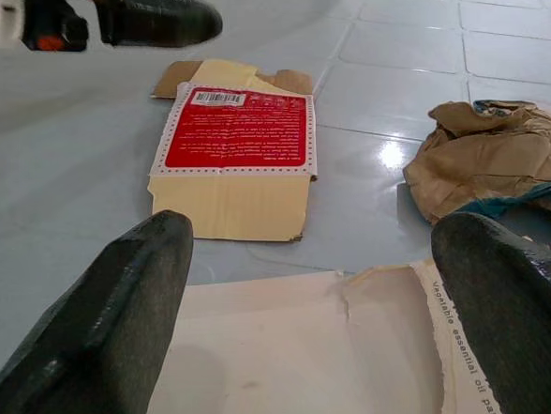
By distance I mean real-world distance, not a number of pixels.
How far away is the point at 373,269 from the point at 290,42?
23.5cm

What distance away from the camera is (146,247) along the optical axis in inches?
2.92

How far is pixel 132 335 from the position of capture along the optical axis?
0.063 metres

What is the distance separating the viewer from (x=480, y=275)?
7.8 cm

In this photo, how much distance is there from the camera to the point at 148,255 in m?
0.072

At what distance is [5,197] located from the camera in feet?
0.577

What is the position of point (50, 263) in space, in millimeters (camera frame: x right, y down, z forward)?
(-89, 22, 152)

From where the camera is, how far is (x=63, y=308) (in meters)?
0.062

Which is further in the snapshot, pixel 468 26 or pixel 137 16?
pixel 468 26

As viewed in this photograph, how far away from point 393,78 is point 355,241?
0.560 ft

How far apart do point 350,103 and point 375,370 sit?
0.178m

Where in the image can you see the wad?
(498, 161)

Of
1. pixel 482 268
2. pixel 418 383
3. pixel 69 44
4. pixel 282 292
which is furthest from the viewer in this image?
pixel 69 44

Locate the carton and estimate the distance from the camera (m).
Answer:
(234, 148), 0.205 m

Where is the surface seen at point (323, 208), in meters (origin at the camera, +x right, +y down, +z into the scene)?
(0.023, 0.001, 0.180)

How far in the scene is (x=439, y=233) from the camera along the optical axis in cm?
9.6

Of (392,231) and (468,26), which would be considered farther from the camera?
(468,26)

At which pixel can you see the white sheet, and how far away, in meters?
(301, 355), 0.125 meters

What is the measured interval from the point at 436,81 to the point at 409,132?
0.082 m

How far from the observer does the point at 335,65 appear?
29.2 cm
